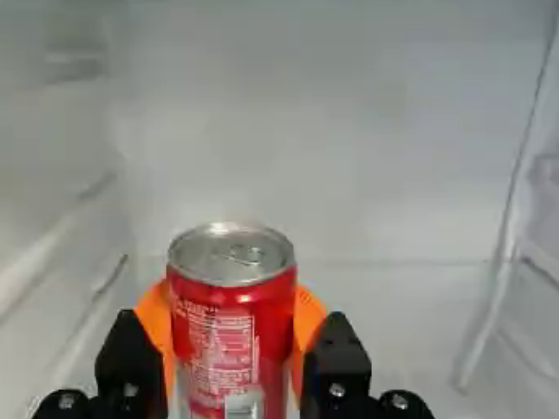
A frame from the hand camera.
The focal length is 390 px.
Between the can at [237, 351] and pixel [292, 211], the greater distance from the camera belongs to pixel [292, 211].
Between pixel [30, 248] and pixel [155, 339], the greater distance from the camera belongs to pixel [30, 248].
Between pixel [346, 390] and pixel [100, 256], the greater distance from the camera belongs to pixel [100, 256].
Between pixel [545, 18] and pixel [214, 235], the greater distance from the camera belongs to pixel [545, 18].
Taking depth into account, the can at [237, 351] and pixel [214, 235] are 50 millimetres apart.
